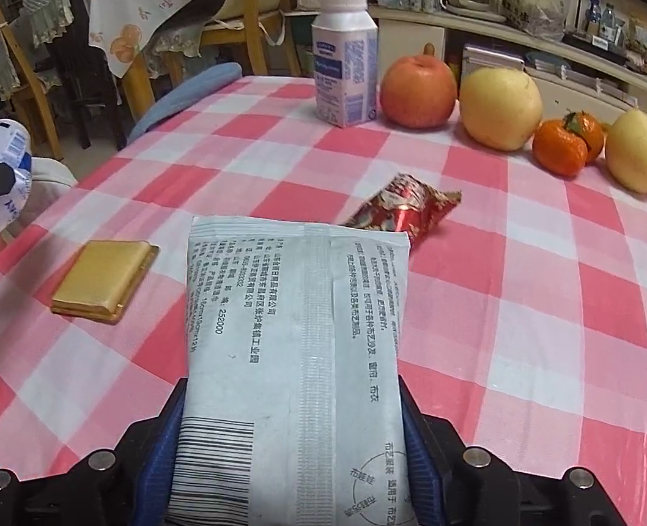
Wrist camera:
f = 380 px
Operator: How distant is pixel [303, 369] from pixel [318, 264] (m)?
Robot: They're about 0.040 meters apart.
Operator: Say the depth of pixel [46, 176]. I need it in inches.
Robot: Looks like 12.6 inches.
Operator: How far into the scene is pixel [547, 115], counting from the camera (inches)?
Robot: It's about 43.2 inches away.
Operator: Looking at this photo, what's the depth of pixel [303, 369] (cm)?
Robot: Roughly 10.5 centimeters from the viewpoint.
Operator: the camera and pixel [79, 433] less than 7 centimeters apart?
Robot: no
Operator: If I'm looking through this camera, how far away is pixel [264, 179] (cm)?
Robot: Close to 28.3 centimeters.
